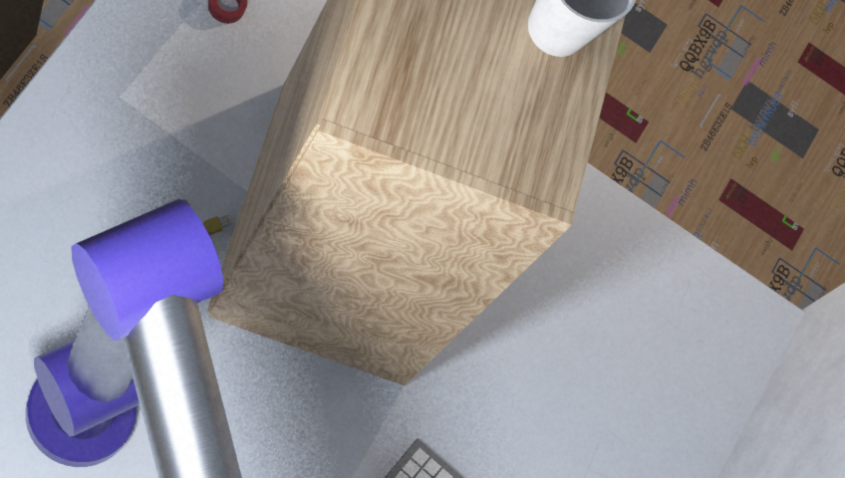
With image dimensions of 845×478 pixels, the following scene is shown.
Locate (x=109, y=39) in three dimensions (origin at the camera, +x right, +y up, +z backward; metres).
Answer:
(-0.397, 0.253, -2.424)

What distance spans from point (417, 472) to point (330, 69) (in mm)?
661

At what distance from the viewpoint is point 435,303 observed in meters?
2.102

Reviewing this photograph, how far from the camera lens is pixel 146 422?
1.723 m

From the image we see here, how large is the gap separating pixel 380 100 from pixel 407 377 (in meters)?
0.615

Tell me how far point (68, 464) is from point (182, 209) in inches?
23.72

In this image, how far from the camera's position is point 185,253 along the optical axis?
5.613 feet

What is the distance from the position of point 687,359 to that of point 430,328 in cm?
47.0

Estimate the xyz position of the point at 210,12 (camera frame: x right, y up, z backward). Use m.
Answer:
(-0.273, 0.292, -2.470)

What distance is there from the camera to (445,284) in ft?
6.710

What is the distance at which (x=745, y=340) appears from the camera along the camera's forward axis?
2533mm

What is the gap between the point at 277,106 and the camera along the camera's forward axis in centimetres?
242.3

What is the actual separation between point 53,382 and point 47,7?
1285 mm

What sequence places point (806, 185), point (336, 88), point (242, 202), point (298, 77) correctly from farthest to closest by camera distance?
point (806, 185)
point (242, 202)
point (298, 77)
point (336, 88)

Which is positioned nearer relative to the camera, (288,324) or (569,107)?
(569,107)

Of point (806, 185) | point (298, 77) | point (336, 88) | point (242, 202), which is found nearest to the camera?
point (336, 88)

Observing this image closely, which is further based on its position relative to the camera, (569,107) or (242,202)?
(242,202)

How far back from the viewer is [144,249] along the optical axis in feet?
5.581

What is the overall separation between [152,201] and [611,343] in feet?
2.018

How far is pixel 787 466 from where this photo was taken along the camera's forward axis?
2212mm

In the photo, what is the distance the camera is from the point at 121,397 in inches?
81.38

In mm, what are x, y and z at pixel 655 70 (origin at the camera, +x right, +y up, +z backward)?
(422, 307, -3475)
